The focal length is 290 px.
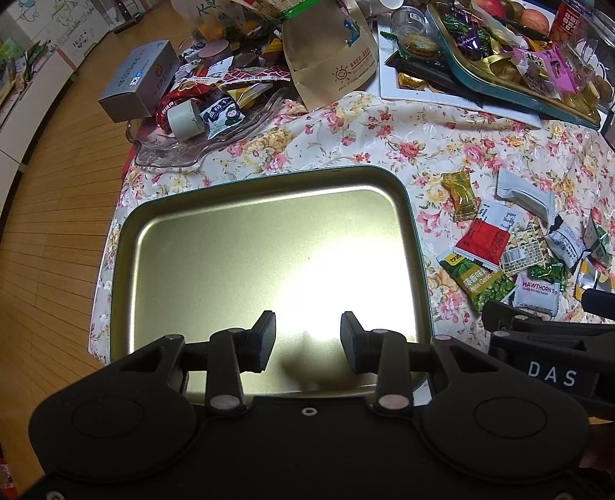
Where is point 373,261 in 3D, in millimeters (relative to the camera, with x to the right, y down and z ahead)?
(58, 10, 262)

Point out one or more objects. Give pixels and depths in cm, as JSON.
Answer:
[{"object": "white hawthorn strip", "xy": [538, 294], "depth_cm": 21.5}, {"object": "grey box", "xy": [142, 81], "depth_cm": 28.5}, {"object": "empty gold tin tray", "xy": [162, 231], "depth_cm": 30.0}, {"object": "green pea packet", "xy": [477, 281], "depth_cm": 22.9}]

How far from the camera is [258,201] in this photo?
0.963 ft

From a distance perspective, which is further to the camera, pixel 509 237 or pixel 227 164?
pixel 227 164

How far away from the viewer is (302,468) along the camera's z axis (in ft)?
0.14

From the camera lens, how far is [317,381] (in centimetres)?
23.5

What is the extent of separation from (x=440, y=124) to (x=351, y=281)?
215 mm

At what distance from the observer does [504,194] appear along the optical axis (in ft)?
0.82

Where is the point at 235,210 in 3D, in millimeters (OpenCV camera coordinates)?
(-80, -42, 295)

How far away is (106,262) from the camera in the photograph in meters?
0.29

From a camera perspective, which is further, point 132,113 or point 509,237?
point 132,113

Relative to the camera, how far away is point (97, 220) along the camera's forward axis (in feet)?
2.41

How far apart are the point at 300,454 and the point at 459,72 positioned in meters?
0.37

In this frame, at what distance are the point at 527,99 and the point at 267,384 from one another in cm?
44.2

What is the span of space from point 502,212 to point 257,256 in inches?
9.88

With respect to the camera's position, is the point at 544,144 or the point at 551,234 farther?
the point at 544,144

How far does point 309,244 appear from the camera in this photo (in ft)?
0.90

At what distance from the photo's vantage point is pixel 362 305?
251 mm
